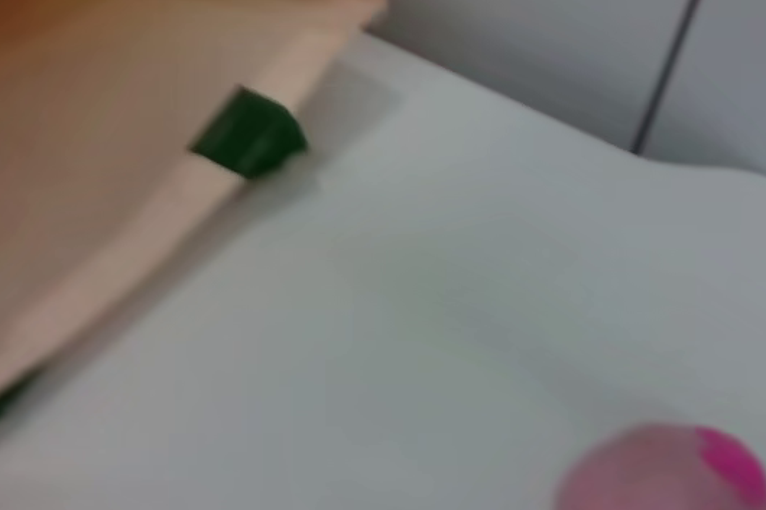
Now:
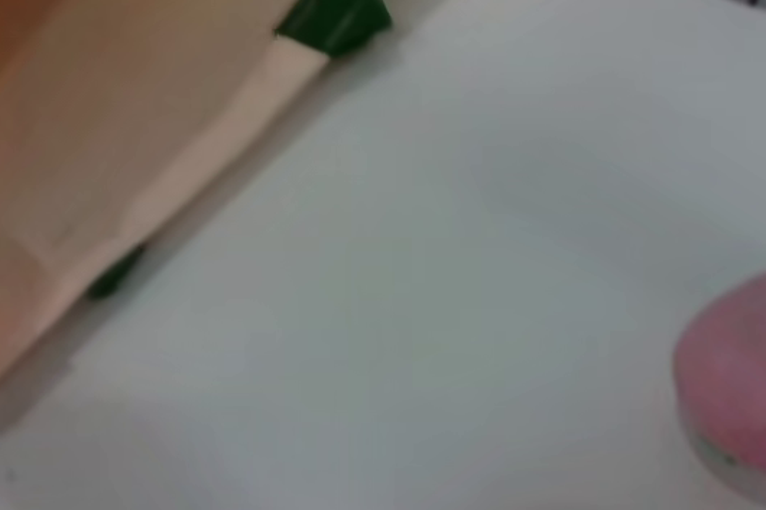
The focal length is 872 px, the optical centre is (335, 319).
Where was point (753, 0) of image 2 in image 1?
[637, 149]
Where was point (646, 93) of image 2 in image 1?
[533, 231]
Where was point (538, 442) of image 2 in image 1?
out of view
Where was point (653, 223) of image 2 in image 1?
[538, 359]
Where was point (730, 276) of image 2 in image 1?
[609, 417]
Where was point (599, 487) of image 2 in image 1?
out of view
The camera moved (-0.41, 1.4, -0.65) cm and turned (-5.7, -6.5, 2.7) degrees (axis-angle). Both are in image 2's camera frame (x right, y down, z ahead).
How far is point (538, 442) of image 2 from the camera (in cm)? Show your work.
Same point in image 1: out of view, so can't triangulate
Depth ≈ 29.7 cm
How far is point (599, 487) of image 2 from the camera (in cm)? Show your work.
Same point in image 1: out of view, so can't triangulate
Depth ≈ 28.7 cm
